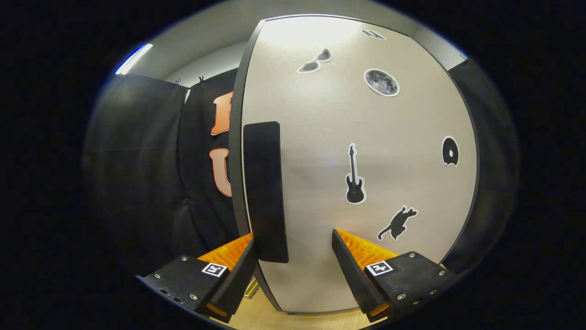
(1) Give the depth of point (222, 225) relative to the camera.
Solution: 0.868 m, roughly.
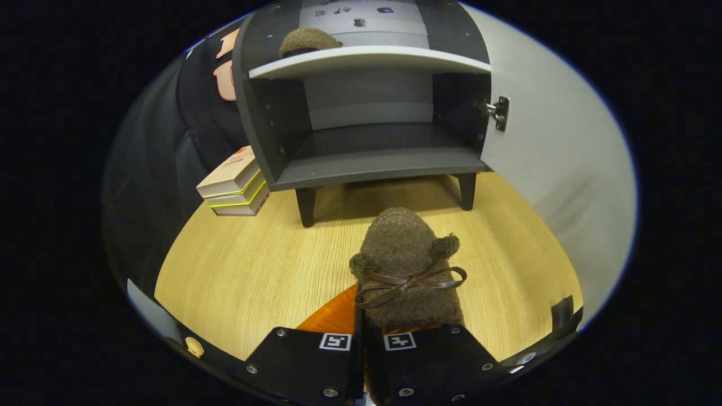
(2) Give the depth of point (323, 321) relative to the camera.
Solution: 0.085 m, roughly.
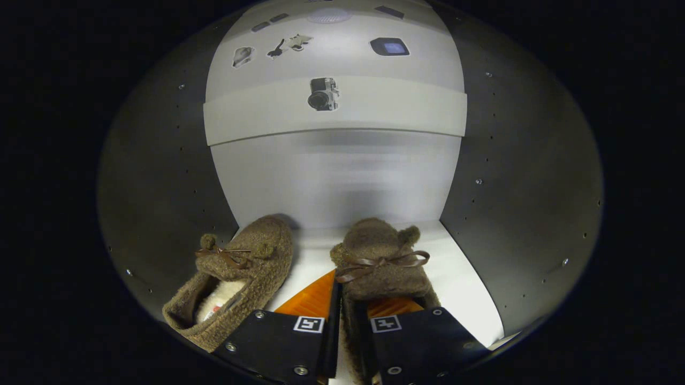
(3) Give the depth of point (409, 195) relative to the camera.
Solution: 0.234 m, roughly.
